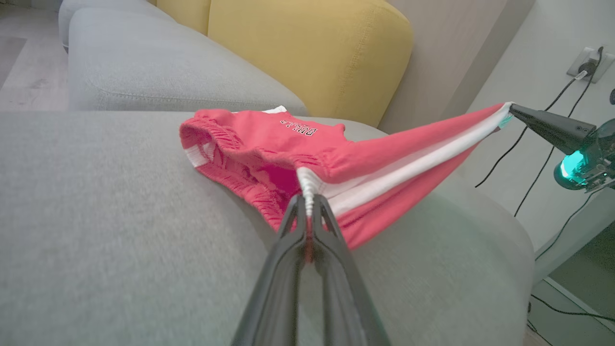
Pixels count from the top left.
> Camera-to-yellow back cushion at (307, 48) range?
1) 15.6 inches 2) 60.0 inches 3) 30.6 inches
3
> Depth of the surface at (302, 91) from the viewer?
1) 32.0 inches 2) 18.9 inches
1
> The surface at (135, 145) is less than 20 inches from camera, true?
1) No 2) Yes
2
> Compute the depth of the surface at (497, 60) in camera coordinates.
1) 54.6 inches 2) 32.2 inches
2
